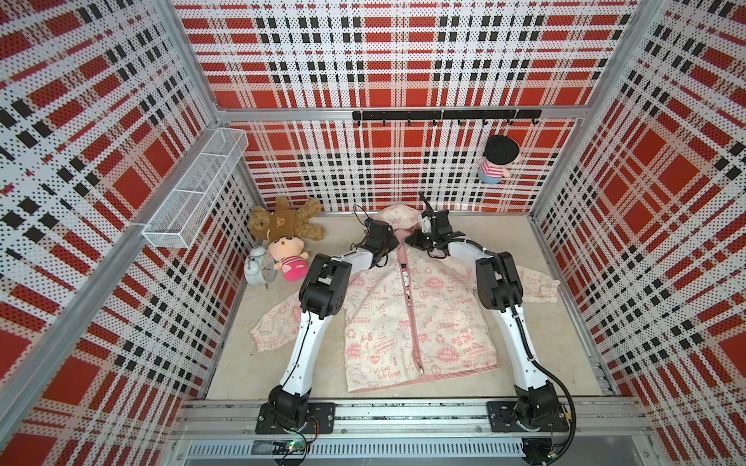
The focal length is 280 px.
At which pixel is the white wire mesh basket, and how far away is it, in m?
(177, 222), 0.695 m
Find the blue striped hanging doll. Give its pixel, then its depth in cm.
(501, 150), 94.0 cm
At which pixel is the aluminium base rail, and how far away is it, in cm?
(235, 423), 77.1 cm
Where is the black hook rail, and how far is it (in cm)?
(534, 115), 90.7 cm
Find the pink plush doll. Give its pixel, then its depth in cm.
(289, 254), 101.1 cm
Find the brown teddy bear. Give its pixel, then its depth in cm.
(264, 223), 107.5 cm
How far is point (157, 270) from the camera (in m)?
0.700
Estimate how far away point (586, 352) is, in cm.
88.0
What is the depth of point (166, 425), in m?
0.718
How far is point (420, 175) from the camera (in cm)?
115.5
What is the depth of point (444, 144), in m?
1.035
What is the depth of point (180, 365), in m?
0.765
